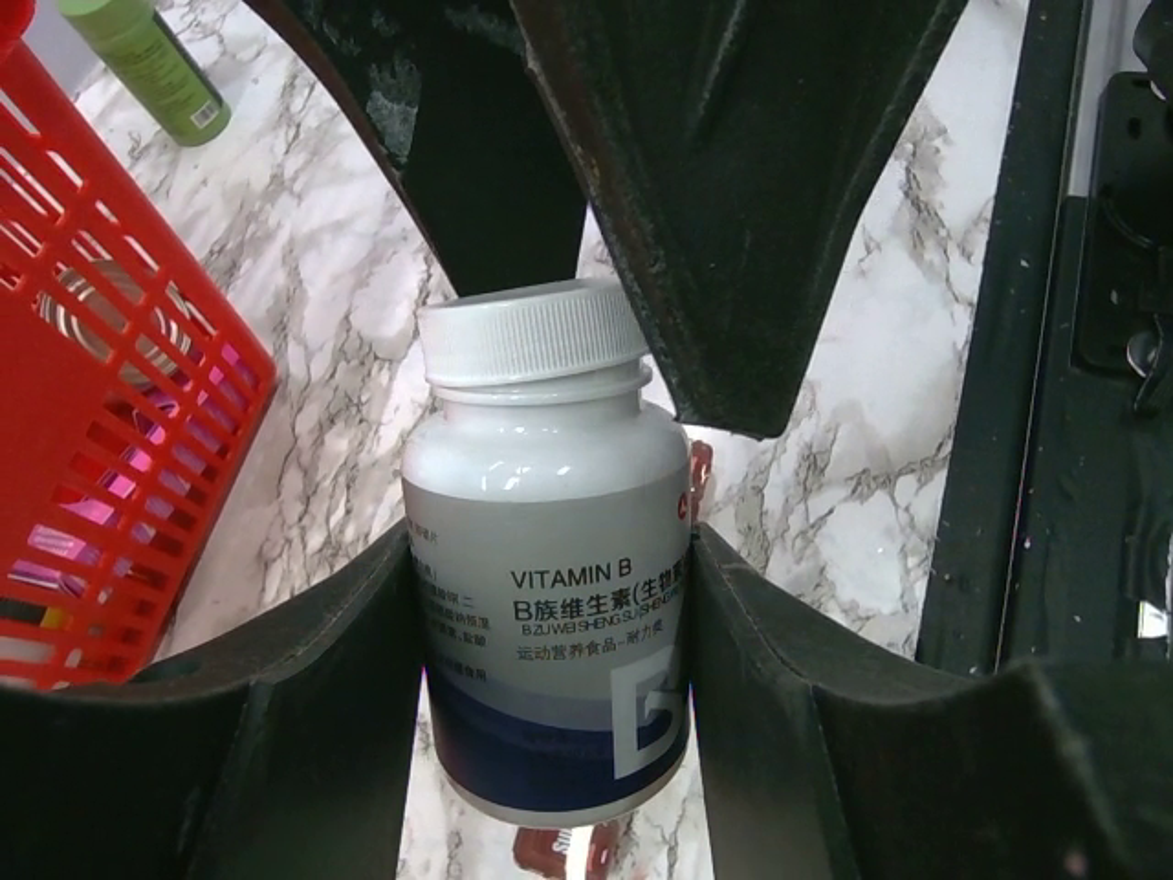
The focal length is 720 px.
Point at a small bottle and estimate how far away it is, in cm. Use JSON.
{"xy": [129, 35], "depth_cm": 46.1}
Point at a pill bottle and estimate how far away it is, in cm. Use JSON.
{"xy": [547, 477], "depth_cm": 10.3}
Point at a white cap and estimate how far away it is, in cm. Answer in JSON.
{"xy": [563, 329], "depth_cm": 10.2}
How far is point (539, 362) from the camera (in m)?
0.10
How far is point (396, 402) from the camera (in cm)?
41.6
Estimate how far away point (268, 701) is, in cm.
7.1
